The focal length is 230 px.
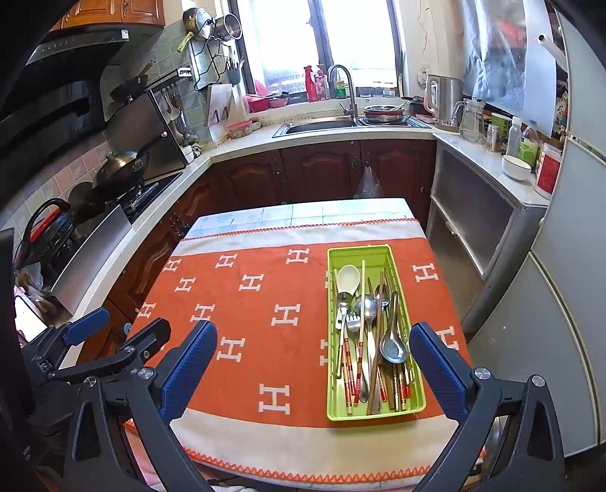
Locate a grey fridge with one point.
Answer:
[560, 302]

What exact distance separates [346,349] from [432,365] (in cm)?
26.7

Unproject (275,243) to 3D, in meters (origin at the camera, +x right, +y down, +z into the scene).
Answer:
(-0.090, -0.037, 0.558)

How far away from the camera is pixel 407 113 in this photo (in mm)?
1141

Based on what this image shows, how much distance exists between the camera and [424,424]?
0.232 meters

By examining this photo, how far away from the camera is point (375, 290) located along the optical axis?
1.363 feet

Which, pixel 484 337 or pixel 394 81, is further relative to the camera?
pixel 394 81

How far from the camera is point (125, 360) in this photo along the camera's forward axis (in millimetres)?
89

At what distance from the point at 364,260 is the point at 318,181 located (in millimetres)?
739

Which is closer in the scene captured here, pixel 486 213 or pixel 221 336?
pixel 221 336

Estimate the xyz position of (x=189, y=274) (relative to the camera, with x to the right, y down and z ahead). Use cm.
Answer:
(-30.6, 3.9, 51.9)

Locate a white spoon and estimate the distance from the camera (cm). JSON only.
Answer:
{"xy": [347, 278], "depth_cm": 42.4}

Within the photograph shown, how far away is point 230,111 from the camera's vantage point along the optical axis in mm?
1156

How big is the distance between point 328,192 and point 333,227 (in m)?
0.603

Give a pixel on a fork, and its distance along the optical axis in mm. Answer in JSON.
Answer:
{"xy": [353, 321], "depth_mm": 361}

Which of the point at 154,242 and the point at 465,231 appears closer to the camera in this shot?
the point at 154,242

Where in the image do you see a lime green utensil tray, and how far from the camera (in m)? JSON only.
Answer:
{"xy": [341, 413], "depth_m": 0.268}

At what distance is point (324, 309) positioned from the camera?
405mm

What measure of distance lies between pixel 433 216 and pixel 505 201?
0.585 meters

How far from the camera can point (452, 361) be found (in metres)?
0.077

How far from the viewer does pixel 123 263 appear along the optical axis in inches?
18.90
